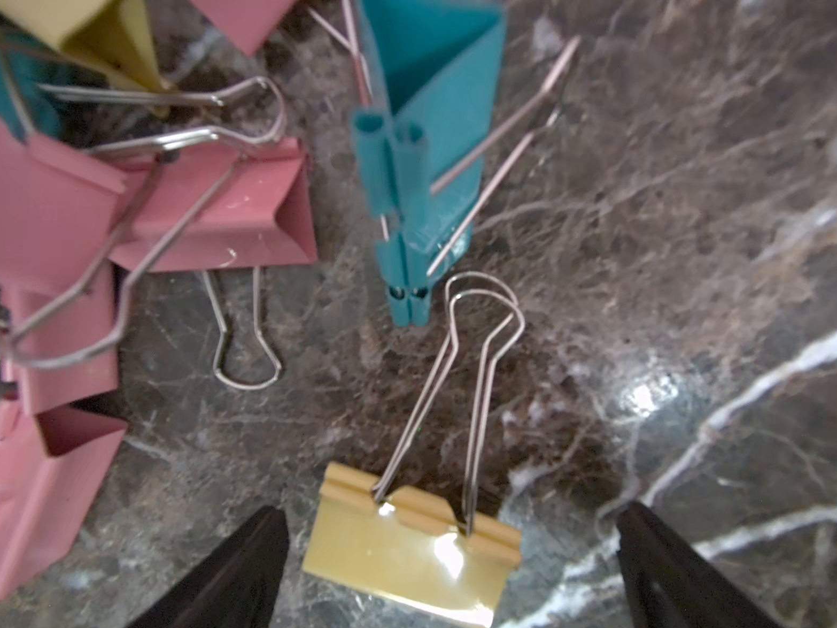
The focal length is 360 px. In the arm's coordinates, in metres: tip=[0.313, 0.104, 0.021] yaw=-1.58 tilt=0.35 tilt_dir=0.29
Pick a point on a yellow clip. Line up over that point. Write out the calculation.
Yellow clip: at (409, 550)
Spot straight below the gripper: (449, 526)
Error right in the picture ≈ -0.009 m
Error up in the picture ≈ -0.001 m
Picture right, in the arm's axes = (cos(yaw), sin(yaw)) = (cos(-1.58), sin(-1.58)) = (-0.009, -1.000)
Picture up, in the arm's axes = (-sin(yaw), cos(yaw)) = (1.000, -0.009)
Move = error right * picture right + error up * picture up = -0.009 * (-0.009, -1.000) + (-0.001) * (1.000, -0.009) = (-0.001, 0.009) m
Target = tip + move = (0.313, 0.104) + (-0.001, 0.009) = (0.312, 0.113) m
Length of the move = sqrt((-0.001)^2 + 0.009^2) = 0.009 m
Lined up before moving (within 0.02 m)? 0.009 < 0.02, so yes
